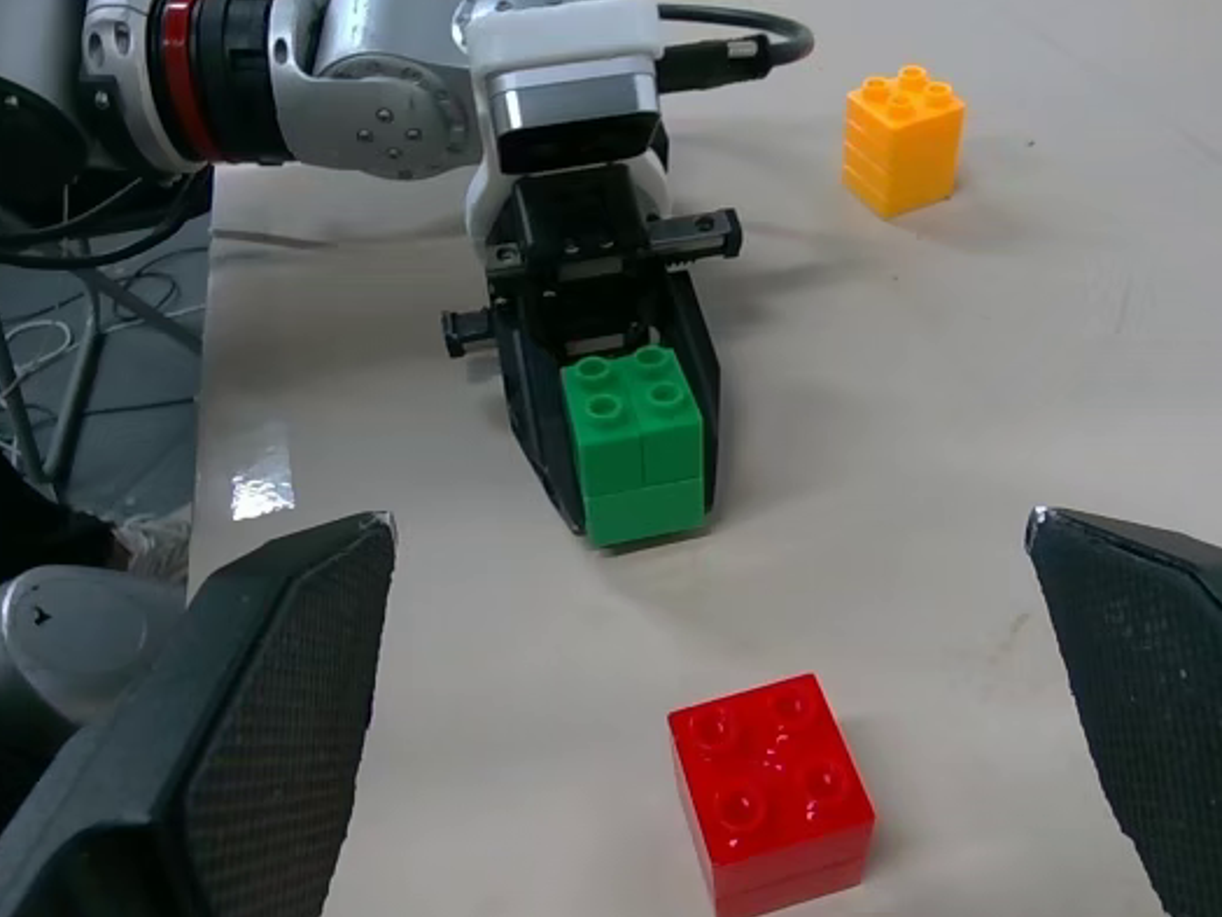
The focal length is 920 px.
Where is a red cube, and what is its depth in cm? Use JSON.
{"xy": [780, 813], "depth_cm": 16.5}
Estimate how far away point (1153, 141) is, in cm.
35.2
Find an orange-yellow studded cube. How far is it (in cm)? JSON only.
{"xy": [903, 124], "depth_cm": 31.1}
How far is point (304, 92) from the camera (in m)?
0.283
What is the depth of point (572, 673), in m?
0.227
